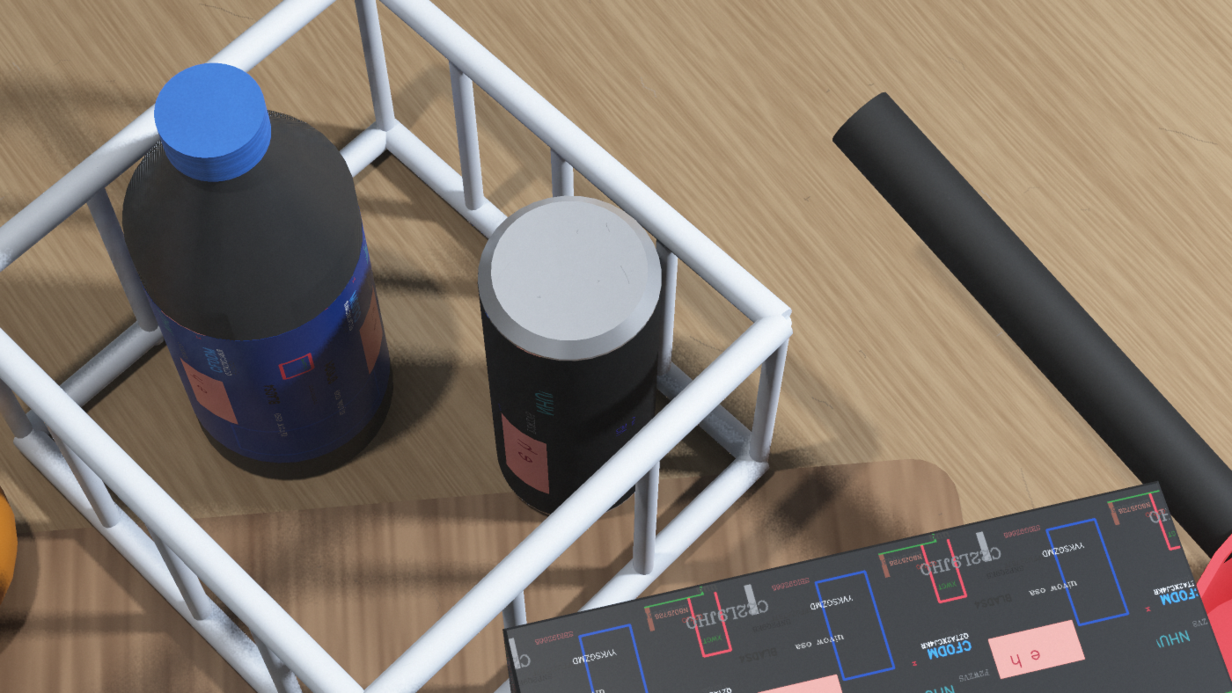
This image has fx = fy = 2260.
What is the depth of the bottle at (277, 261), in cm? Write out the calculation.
Actual size ~ 6.7 cm
Opposite edges: (153, 311), (363, 227)
Size in pixels = sqrt((363 - 153)**2 + (311 - 227)**2) = 226 px
Distance from the camera = focal length * actual size / size in pixels = 2260 * 6.7 / 226 = 67.0 cm
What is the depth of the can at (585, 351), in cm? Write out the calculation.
Actual size ~ 5.1 cm
Opposite edges: (487, 362), (658, 343)
Size in pixels = sqrt((658 - 487)**2 + (362 - 343)**2) = 172 px
Distance from the camera = focal length * actual size / size in pixels = 2260 * 5.1 / 172 = 67.0 cm
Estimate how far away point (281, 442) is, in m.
0.734
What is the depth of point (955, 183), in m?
0.679
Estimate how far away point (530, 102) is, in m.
0.691
